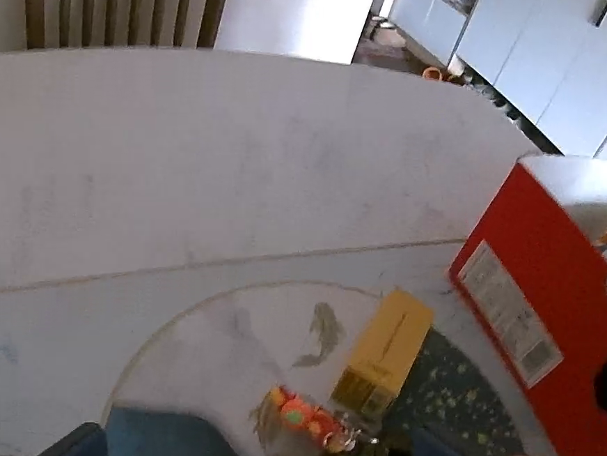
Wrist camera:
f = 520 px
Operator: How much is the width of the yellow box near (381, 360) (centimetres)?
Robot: About 3.2 centimetres.
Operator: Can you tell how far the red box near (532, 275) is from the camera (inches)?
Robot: About 11.8 inches.
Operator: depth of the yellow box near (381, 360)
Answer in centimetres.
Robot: About 26.6 centimetres.
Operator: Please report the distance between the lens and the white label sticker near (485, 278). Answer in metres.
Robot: About 0.336 metres.
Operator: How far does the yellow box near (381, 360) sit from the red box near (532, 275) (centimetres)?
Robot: About 12.3 centimetres.
